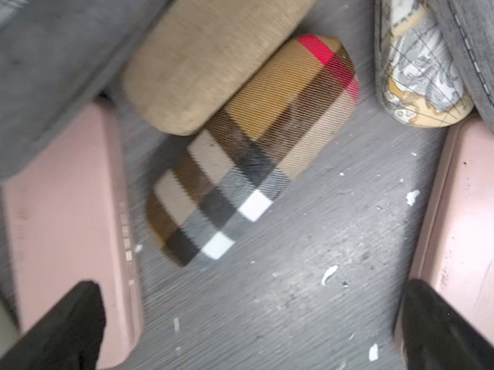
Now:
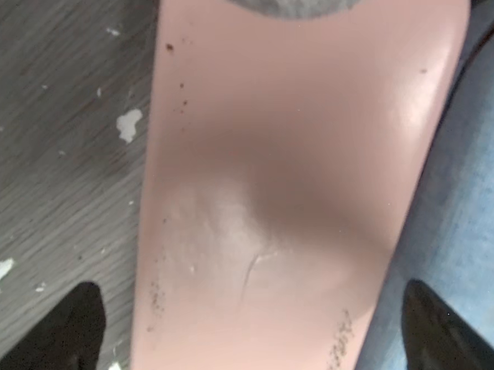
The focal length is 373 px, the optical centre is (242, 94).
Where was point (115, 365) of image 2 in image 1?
[375, 345]
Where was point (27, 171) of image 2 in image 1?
[359, 215]
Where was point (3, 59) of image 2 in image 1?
[364, 161]
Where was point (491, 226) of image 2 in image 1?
out of view
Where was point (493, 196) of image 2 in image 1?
out of view
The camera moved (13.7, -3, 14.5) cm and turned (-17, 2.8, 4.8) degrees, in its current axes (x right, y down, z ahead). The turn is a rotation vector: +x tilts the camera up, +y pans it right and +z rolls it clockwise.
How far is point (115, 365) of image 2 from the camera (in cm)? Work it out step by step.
Match in image 1: (375, 345)
Lens distortion: small, but non-square pixels can throw off triangulation
Depth by eye ~ 14.8 cm
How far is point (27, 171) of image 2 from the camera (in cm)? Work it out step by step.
Match in image 1: (359, 215)
Lens distortion: small, but non-square pixels can throw off triangulation
Depth by eye ~ 11.8 cm
